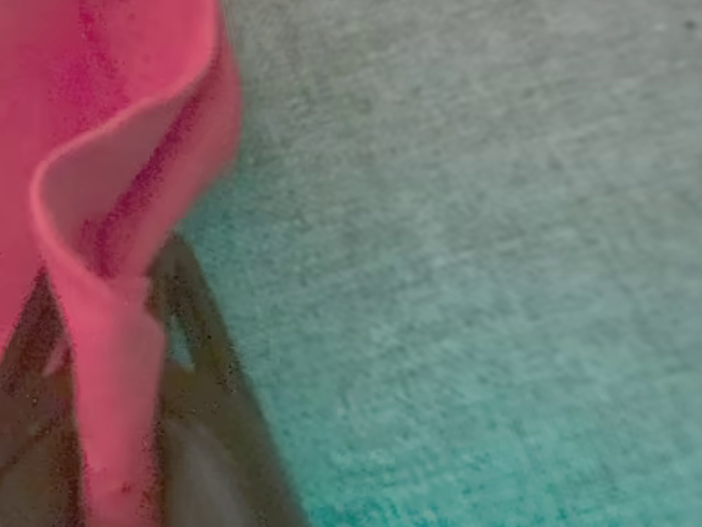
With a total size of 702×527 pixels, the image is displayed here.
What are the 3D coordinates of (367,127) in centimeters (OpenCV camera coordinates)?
(0.2, -1.6, 10.5)

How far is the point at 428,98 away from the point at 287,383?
3.7 cm

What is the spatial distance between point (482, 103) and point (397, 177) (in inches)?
0.53

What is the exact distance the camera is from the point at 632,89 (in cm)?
11.0

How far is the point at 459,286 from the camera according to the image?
100 mm

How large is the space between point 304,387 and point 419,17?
0.047 metres

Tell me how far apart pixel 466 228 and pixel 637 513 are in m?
0.031

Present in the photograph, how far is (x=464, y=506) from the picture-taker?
9.4cm

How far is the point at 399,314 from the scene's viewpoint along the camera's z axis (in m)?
0.099

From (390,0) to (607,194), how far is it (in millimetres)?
33

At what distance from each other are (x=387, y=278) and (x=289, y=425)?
1.9 cm

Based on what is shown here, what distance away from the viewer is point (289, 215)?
101 mm

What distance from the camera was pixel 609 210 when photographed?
105mm

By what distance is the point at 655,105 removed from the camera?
109mm

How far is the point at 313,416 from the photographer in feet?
0.310

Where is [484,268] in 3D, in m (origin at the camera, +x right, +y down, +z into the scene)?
(0.013, 0.000, 0.101)

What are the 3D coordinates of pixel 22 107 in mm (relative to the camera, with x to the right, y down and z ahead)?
(-36, -17, 93)

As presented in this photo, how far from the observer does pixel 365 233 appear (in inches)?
3.99
